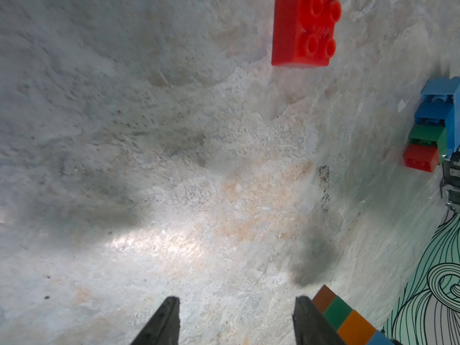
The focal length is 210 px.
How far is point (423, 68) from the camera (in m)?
0.239
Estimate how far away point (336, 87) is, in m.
0.169
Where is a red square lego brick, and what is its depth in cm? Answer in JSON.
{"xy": [304, 45], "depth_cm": 11.1}
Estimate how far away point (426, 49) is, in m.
0.229
